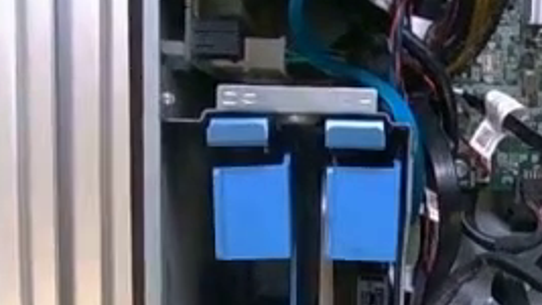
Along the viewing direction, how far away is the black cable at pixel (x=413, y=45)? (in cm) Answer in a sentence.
Relative to the camera, the black cable at pixel (x=413, y=45) sits at a depth of 27.2 centimetres.
